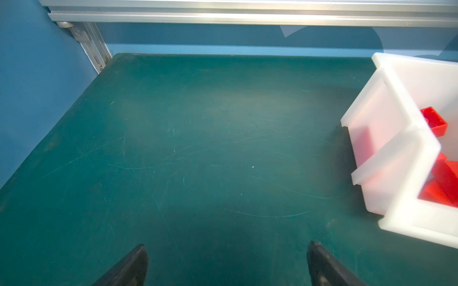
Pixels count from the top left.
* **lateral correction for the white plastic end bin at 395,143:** Right.
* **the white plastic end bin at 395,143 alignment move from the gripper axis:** Right by 13.9 cm; up by 3.2 cm.
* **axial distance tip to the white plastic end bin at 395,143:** 5.7 cm.
